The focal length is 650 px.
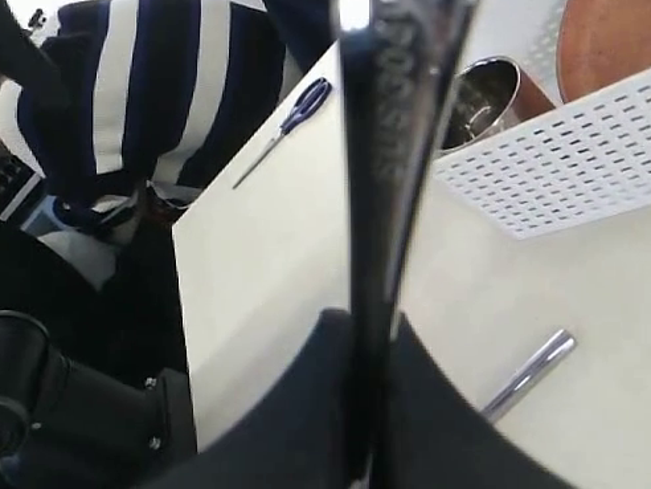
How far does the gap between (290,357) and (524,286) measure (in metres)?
0.203

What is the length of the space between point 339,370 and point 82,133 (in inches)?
48.78

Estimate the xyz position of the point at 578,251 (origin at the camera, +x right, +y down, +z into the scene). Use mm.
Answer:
(140, 4, 358)

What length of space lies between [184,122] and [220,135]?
0.228ft

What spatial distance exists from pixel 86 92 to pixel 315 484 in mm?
1237

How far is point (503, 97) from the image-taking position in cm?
35.2

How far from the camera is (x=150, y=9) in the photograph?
3.791 feet

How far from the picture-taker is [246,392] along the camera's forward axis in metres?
0.525

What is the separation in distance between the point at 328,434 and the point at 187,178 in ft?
4.120

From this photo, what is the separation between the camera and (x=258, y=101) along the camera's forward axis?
116.3 centimetres

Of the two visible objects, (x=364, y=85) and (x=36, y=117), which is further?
(x=36, y=117)

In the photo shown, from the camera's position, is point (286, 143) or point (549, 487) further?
point (286, 143)

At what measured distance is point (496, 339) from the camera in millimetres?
368

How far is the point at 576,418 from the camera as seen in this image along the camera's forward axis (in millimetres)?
310

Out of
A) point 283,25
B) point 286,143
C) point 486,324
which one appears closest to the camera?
point 486,324

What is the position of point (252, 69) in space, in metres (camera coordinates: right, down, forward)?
(-0.131, -0.310, 1.144)

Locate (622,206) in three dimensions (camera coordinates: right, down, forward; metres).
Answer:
(0.159, -0.021, 0.346)

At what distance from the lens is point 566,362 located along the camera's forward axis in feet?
1.077

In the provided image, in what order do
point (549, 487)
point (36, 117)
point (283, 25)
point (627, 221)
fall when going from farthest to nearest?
point (36, 117) > point (283, 25) > point (627, 221) > point (549, 487)

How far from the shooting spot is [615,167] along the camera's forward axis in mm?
322

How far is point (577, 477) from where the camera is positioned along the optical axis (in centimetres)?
29.5

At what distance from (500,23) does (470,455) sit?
15.68 inches

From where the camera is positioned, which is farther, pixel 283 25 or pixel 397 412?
pixel 283 25
